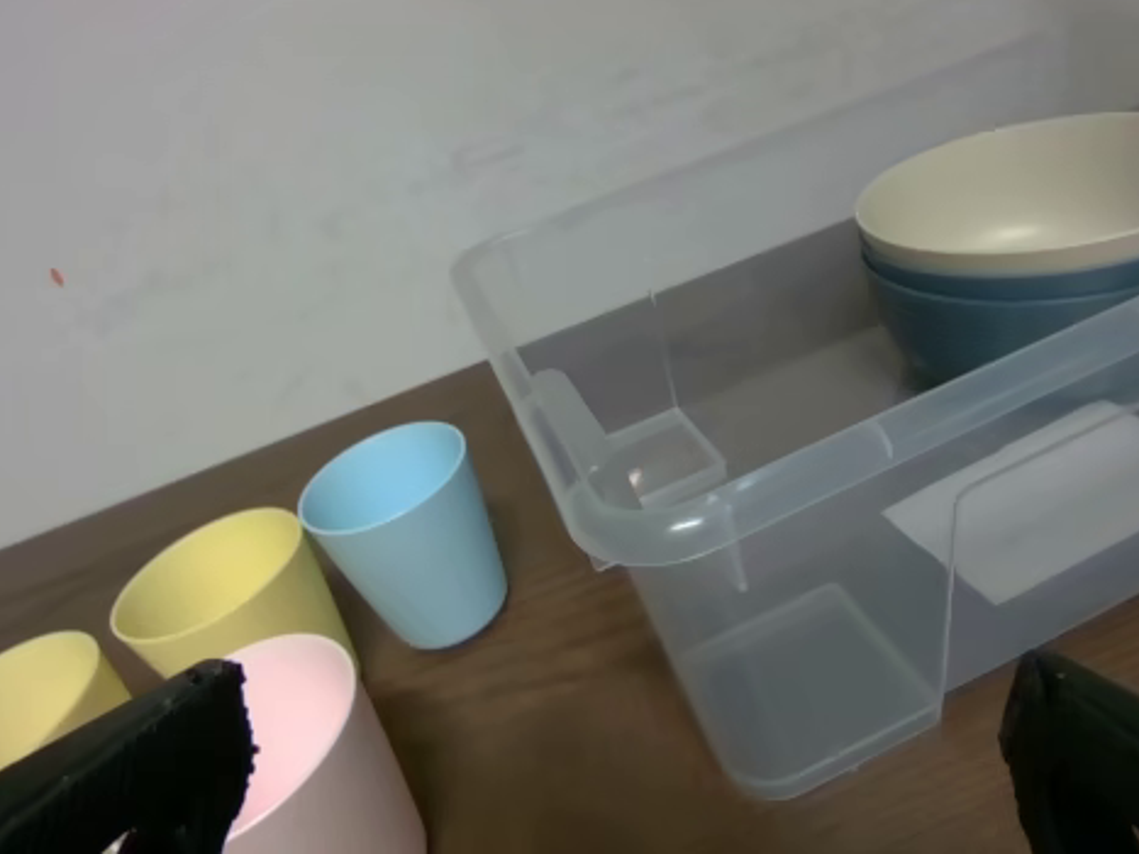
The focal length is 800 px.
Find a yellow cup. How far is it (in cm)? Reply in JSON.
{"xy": [210, 574], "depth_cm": 34.5}
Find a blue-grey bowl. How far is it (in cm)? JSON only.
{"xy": [1013, 289], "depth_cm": 32.3}
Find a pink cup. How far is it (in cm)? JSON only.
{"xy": [330, 803], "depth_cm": 21.8}
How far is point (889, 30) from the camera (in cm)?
59.2
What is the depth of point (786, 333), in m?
0.471
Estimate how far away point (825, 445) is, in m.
0.185
